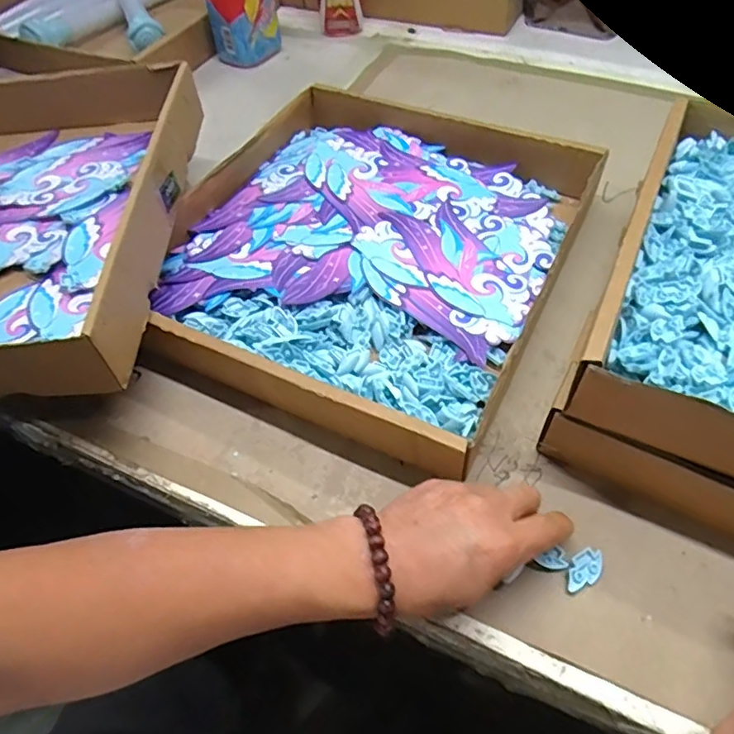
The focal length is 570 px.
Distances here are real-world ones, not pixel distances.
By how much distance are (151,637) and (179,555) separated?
4.0 cm

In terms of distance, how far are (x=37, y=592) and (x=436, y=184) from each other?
18.86 inches

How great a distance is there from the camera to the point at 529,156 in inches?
22.88

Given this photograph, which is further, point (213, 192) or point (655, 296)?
point (213, 192)

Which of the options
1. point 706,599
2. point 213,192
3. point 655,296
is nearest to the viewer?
point 706,599

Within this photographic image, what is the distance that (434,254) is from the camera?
51.7 cm

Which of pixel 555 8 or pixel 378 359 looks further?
pixel 555 8

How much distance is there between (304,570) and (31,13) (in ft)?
3.234

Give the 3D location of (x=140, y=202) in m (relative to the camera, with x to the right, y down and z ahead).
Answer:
(-0.175, -0.127, 0.435)

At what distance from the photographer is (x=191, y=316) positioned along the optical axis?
49.1cm

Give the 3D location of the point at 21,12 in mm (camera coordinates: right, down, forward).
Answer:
(-527, -540, 861)

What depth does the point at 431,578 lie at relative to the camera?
31.0 centimetres

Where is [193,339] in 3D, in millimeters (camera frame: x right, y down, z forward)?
(-132, -21, 430)

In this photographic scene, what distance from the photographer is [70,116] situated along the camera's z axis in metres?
0.621

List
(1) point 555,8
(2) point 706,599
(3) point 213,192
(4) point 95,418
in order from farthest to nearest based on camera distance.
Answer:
(1) point 555,8, (3) point 213,192, (4) point 95,418, (2) point 706,599

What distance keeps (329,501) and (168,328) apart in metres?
0.184

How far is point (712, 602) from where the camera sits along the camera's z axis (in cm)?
35.5

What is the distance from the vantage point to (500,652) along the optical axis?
13.38 inches

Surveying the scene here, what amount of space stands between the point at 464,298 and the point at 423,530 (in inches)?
9.12

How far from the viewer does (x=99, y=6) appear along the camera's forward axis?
3.000 ft

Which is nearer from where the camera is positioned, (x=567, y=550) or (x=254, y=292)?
(x=567, y=550)

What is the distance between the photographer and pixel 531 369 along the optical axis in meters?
0.468

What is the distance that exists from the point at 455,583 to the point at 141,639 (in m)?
0.162
